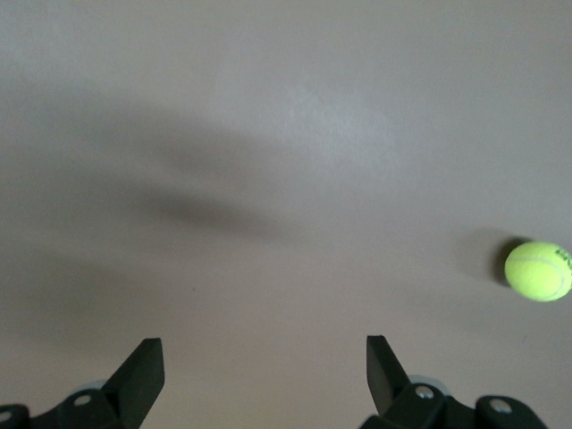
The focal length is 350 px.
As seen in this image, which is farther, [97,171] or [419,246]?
[419,246]

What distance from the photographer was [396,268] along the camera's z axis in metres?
0.410

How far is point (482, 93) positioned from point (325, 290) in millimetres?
277

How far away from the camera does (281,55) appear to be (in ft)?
1.138

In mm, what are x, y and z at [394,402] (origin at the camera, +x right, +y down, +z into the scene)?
(32, 56, 102)

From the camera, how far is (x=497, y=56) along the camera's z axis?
35.7 cm

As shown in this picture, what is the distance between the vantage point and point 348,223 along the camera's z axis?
15.49 inches

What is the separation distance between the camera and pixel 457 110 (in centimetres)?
36.8

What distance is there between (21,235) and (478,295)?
0.537 m

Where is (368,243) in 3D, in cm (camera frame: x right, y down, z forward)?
(9.3, 3.2, 40.0)

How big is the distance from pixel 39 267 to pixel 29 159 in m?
0.122

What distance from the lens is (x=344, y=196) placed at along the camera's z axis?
0.386 meters

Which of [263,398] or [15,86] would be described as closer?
[15,86]

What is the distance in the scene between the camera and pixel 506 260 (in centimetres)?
41.4

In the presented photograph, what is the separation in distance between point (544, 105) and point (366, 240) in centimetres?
24.1

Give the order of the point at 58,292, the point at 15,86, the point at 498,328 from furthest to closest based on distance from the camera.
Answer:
the point at 498,328, the point at 58,292, the point at 15,86

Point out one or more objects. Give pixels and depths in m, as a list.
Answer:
- ball (536,269): 0.365 m

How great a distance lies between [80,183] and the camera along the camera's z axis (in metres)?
0.368
